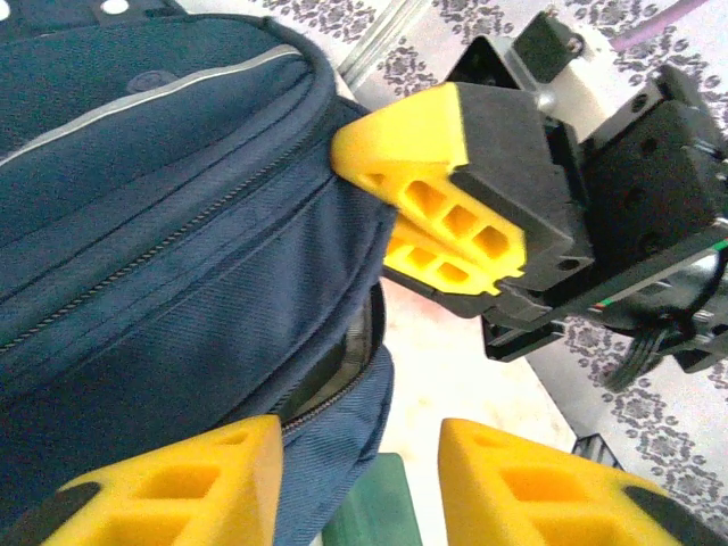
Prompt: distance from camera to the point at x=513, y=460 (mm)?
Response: 72 mm

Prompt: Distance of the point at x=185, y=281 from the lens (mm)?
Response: 108 mm

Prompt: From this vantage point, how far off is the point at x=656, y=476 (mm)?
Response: 636 mm

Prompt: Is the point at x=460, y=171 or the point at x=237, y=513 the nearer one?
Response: The point at x=237, y=513

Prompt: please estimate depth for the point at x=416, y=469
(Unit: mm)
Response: 382 mm

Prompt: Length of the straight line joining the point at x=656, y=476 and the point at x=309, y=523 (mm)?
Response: 696 mm

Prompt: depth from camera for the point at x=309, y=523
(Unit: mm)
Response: 144 mm

